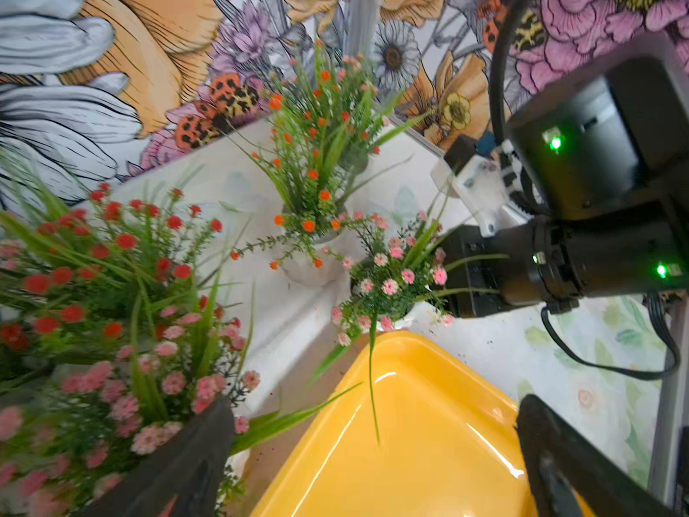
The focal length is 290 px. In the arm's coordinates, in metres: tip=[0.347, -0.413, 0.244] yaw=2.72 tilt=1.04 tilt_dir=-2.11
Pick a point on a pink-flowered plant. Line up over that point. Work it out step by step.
Pink-flowered plant: pixel (167, 393)
Spot straight below the gripper: (336, 435)
Error right in the picture ≈ -0.103 m
Error up in the picture ≈ 0.015 m
Picture right, in the arm's axes = (cos(yaw), sin(yaw)) = (cos(2.72), sin(2.72)) = (-0.912, 0.409)
Picture up, in the arm's axes = (-sin(yaw), cos(yaw)) = (-0.409, -0.912)
Move = error right × picture right + error up × picture up = -0.103 × (-0.912, 0.409) + 0.015 × (-0.409, -0.912) = (0.088, -0.056) m
Target = tip + move = (0.347, -0.413) + (0.088, -0.056) = (0.435, -0.469) m
Distance to move = √(0.088² + (-0.056)²) = 0.104 m
Lined up already (within 0.02 m)? 0.104 ≥ 0.02, so no
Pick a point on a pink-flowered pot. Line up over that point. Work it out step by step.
Pink-flowered pot: pixel (391, 287)
Spot straight below the gripper: (336, 435)
Error right in the picture ≈ 0.025 m
Error up in the picture ≈ 0.086 m
Picture right, in the arm's axes = (cos(yaw), sin(yaw)) = (cos(2.72), sin(2.72)) = (-0.912, 0.409)
Picture up, in the arm's axes = (-sin(yaw), cos(yaw)) = (-0.409, -0.912)
Move = error right × picture right + error up × picture up = 0.025 × (-0.912, 0.409) + 0.086 × (-0.409, -0.912) = (-0.058, -0.068) m
Target = tip + move = (0.347, -0.413) + (-0.058, -0.068) = (0.289, -0.481) m
Distance to move = √((-0.058)² + (-0.068)²) = 0.089 m
Lined up already (within 0.02 m)? 0.089 ≥ 0.02, so no
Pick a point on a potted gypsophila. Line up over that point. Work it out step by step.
Potted gypsophila: pixel (320, 147)
Spot straight below the gripper: (336, 435)
Error right in the picture ≈ -0.041 m
Error up in the picture ≈ 0.223 m
Picture right, in the arm's axes = (cos(yaw), sin(yaw)) = (cos(2.72), sin(2.72)) = (-0.912, 0.409)
Picture up, in the arm's axes = (-sin(yaw), cos(yaw)) = (-0.409, -0.912)
Move = error right × picture right + error up × picture up = -0.041 × (-0.912, 0.409) + 0.223 × (-0.409, -0.912) = (-0.054, -0.220) m
Target = tip + move = (0.347, -0.413) + (-0.054, -0.220) = (0.293, -0.633) m
Distance to move = √((-0.054)² + (-0.220)²) = 0.227 m
Lined up already (within 0.02 m)? 0.227 ≥ 0.02, so no
